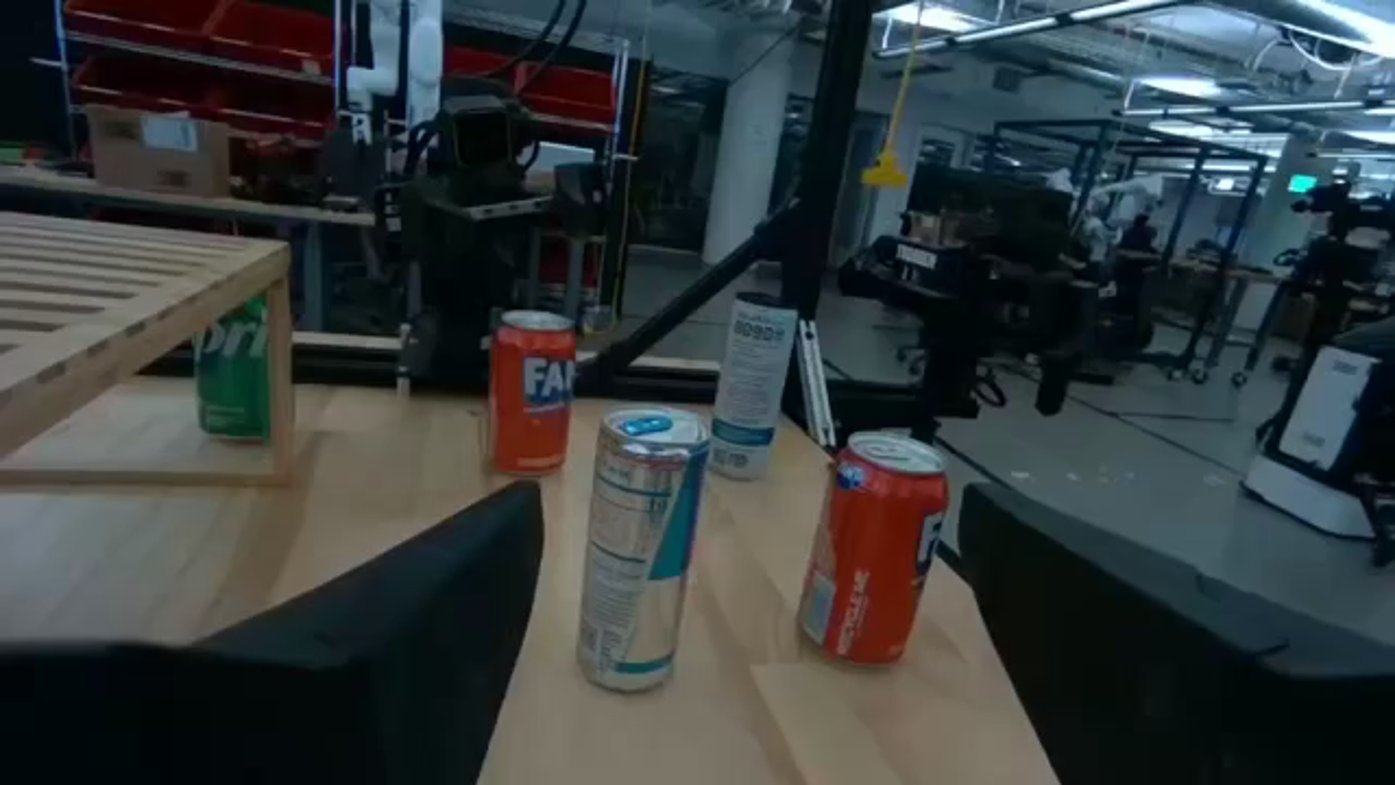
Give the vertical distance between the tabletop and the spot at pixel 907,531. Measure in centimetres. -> approximately 9.2 centimetres
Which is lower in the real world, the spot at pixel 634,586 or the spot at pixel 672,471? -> the spot at pixel 634,586
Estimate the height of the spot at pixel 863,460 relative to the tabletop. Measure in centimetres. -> approximately 12.0 centimetres
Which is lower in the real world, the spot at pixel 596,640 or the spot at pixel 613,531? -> the spot at pixel 596,640
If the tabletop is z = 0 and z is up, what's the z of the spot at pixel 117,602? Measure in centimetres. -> approximately 0.0 centimetres
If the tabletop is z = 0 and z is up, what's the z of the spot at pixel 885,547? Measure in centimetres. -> approximately 8.1 centimetres
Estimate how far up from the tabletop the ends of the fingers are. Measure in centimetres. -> approximately 20.8 centimetres
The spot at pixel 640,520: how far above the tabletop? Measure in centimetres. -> approximately 9.8 centimetres
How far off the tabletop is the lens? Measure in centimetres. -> approximately 25.9 centimetres
